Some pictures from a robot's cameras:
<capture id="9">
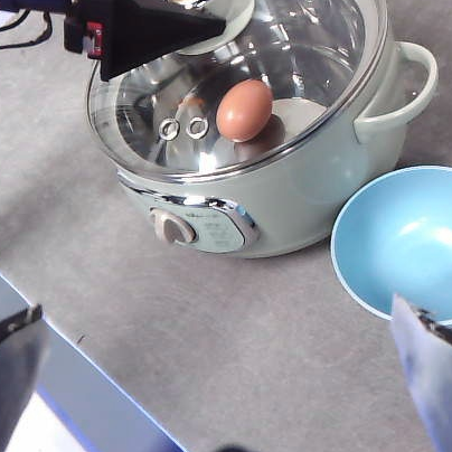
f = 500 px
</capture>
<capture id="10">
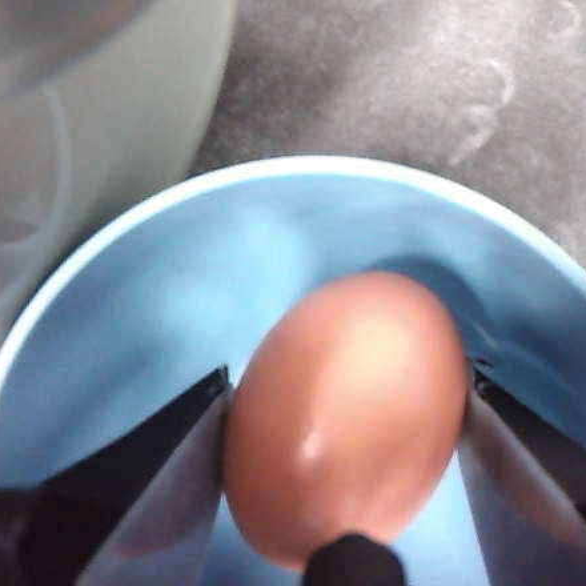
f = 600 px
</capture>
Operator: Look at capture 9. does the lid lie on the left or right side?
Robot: right
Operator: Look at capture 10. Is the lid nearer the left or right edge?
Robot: left
